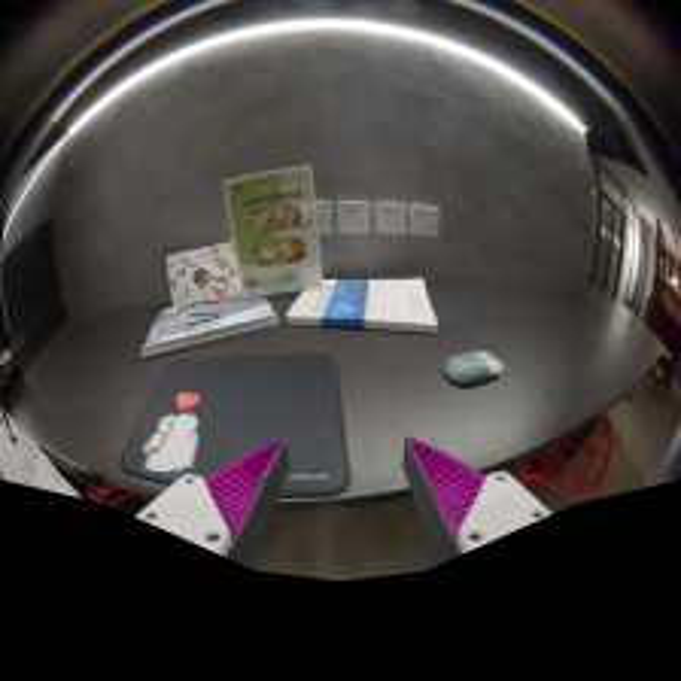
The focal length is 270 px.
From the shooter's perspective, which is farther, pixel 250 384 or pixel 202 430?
pixel 250 384

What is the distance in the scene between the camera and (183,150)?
1.590 feet

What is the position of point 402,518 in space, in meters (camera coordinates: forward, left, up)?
(1.015, -0.290, -0.838)

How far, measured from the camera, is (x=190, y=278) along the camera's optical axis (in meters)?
0.62

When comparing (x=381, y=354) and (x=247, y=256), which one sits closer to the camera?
(x=381, y=354)

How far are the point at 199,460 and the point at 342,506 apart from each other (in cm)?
16.6

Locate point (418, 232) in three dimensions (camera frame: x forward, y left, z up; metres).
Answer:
(0.691, -0.219, 0.304)

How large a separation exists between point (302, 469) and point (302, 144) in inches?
27.71

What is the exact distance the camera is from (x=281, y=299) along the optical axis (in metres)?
0.66

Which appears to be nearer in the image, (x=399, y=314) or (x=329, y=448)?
(x=329, y=448)

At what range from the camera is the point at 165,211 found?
562 millimetres

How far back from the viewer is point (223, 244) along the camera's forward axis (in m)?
0.63

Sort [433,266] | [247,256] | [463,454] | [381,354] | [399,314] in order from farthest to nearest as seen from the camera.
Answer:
1. [433,266]
2. [247,256]
3. [399,314]
4. [381,354]
5. [463,454]

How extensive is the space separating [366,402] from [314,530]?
39.72 inches

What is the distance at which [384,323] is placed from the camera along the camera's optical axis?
0.51m

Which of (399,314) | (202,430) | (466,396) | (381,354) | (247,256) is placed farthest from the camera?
(247,256)

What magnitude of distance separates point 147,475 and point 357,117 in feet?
2.79

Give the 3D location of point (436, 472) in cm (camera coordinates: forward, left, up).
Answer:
(11.1, -4.6, -6.4)

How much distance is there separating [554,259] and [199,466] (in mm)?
1245

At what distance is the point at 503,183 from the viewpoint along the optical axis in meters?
0.63

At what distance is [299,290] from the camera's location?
2.171 feet

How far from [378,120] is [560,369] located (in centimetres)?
74.4

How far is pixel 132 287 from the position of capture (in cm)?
64.2
